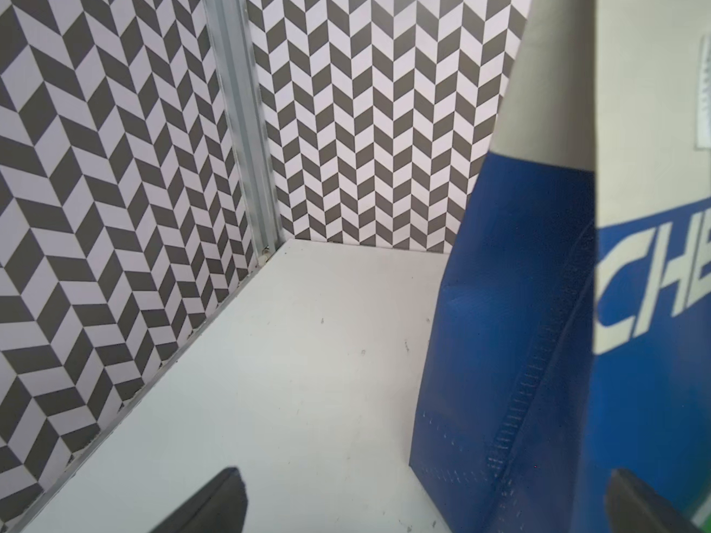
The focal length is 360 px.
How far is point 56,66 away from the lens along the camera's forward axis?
304mm

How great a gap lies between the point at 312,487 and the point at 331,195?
391 mm

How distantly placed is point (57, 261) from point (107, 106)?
0.128 meters

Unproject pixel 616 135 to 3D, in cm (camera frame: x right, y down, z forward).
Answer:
(6.4, -3.0, 8.1)

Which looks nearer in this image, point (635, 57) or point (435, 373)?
point (635, 57)

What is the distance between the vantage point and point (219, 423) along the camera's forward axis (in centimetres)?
29.2

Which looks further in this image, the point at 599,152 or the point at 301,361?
the point at 301,361

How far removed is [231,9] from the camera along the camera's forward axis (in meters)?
0.458

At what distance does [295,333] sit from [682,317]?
31.8 cm

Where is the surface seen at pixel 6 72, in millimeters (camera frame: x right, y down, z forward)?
(-222, -117, 275)

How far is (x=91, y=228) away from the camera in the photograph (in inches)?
13.50

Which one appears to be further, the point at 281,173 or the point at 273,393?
the point at 281,173

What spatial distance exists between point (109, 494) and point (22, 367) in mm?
119

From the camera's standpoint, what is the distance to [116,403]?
382 mm

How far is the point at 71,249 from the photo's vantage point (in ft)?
1.077

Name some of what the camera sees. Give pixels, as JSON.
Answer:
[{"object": "blue-and-white bag", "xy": [521, 344]}]

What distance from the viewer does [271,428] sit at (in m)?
0.283

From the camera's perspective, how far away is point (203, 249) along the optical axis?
1.609ft
